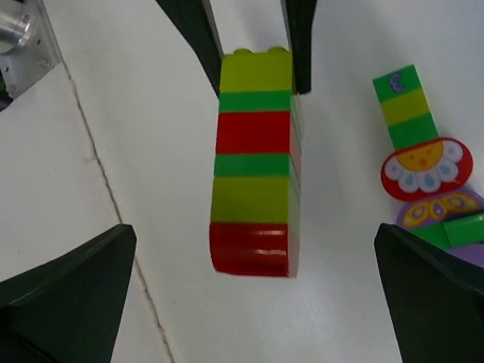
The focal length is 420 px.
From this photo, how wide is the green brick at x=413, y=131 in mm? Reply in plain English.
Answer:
It's about 19 mm across.
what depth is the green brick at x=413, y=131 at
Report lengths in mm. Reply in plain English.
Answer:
301 mm or so.
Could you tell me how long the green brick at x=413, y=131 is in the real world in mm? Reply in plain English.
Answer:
Roughly 31 mm.
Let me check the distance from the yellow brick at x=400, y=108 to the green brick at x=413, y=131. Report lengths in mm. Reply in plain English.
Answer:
Roughly 20 mm.
